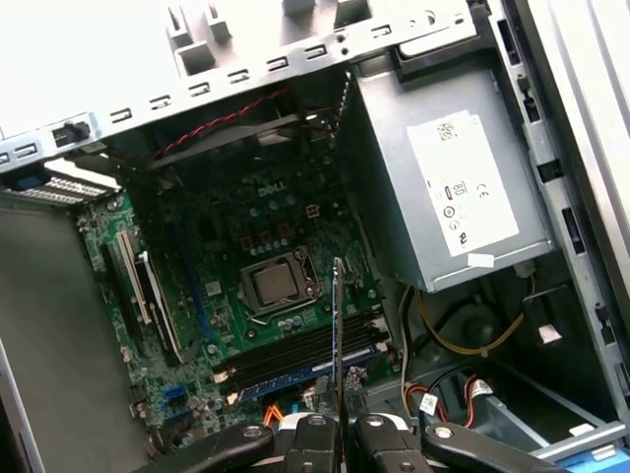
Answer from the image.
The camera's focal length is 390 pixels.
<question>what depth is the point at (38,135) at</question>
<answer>The camera is 205 mm from the point at (38,135).</answer>
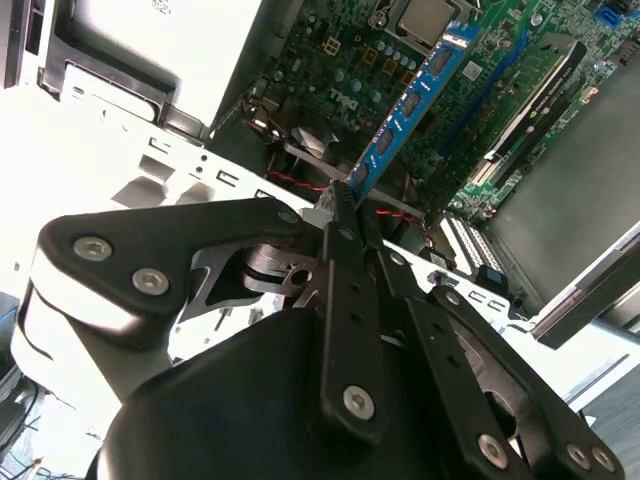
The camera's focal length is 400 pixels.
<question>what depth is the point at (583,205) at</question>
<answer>The camera is 293 mm from the point at (583,205).</answer>
